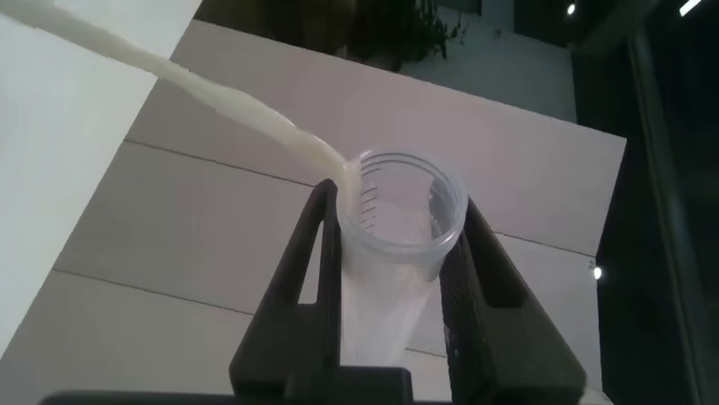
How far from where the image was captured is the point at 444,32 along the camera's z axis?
136.50 inches

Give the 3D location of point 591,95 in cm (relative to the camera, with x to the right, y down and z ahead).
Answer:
(238.6, -112.9, 367.0)

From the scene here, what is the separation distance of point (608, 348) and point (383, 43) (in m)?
3.162

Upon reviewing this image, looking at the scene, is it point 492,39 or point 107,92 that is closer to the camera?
point 107,92

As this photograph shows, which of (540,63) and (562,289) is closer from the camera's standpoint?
(562,289)

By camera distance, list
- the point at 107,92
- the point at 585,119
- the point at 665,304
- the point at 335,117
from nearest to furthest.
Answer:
the point at 107,92 → the point at 335,117 → the point at 665,304 → the point at 585,119

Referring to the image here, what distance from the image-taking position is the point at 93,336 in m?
0.788

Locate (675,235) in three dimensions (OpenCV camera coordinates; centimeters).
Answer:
(228.9, 21.0, 258.5)

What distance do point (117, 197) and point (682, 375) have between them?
316.1 cm

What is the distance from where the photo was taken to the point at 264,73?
109.9 cm

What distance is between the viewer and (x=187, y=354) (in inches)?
31.97

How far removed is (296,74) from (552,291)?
102.0cm

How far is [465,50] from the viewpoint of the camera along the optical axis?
145.09 inches

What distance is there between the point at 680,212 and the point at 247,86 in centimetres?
318.7

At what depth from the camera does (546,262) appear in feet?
3.649

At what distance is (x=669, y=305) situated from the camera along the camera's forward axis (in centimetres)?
244.2

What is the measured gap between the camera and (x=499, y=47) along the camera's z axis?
3.781 metres

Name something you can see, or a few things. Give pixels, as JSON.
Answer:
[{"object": "clear tube", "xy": [400, 243]}, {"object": "stream", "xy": [214, 96]}]
